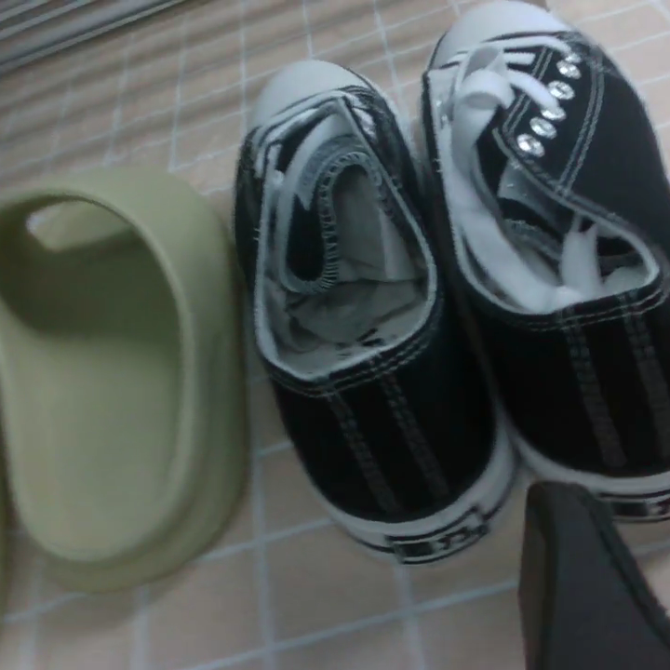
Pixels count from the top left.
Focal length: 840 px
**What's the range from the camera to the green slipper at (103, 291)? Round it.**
From the lens, the green slipper at (103, 291) is about 16 inches away.

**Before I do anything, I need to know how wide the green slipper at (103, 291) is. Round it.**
A grasp on the green slipper at (103, 291) requires a jaw opening of about 4 inches.

